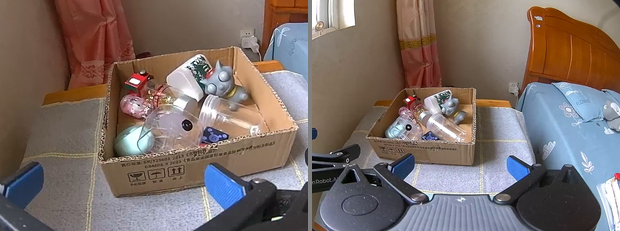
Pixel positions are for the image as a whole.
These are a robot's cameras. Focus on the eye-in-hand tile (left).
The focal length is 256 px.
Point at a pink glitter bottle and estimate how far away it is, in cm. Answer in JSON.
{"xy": [138, 106], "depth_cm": 41.3}
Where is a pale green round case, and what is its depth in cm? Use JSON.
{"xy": [132, 143], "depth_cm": 35.0}
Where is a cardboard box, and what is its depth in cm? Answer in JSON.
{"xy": [196, 172], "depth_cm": 30.0}
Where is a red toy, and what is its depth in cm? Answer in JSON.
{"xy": [136, 82], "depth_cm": 42.9}
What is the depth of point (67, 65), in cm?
96.6
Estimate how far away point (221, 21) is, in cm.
116.2
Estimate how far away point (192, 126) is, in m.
0.30
